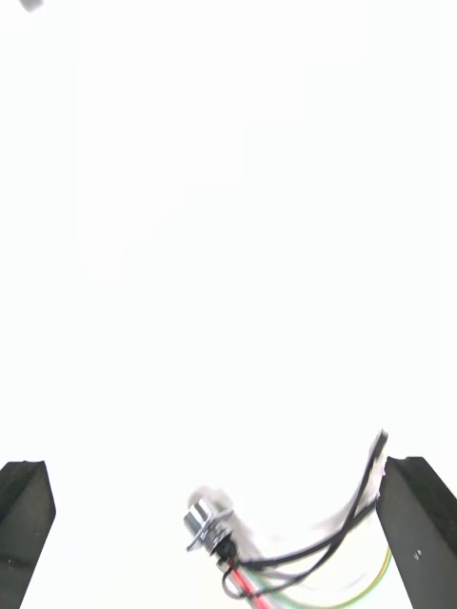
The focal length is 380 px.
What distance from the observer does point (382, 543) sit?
0.848 feet

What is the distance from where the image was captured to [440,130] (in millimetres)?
333

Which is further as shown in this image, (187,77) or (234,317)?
(187,77)

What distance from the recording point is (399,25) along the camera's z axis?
0.37 metres

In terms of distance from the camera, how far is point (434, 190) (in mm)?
320

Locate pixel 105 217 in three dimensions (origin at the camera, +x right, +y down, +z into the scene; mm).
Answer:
(-114, -82, 355)

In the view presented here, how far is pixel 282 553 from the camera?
0.870ft

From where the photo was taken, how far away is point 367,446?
276 millimetres

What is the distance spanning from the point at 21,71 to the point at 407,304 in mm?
463

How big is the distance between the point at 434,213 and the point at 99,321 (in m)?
0.30

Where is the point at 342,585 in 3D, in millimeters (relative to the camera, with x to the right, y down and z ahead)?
(81, 196, 255)

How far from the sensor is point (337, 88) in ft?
1.17

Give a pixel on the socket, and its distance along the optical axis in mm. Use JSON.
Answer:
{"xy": [203, 519], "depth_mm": 269}

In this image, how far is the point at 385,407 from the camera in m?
0.28

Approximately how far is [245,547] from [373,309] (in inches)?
8.08

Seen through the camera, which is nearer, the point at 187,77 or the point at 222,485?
the point at 222,485

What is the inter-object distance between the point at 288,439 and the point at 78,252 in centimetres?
24.8
